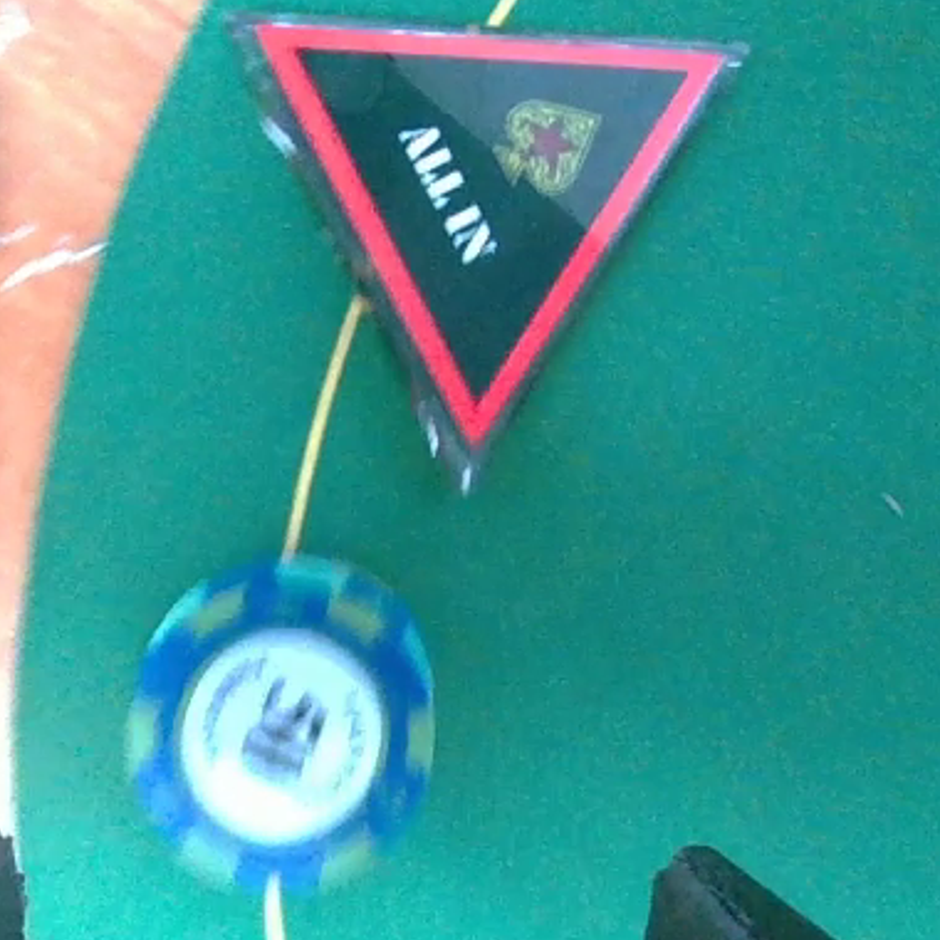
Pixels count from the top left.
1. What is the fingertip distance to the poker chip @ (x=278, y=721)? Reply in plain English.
The poker chip @ (x=278, y=721) lies roughly 33 millimetres from the fingertips.
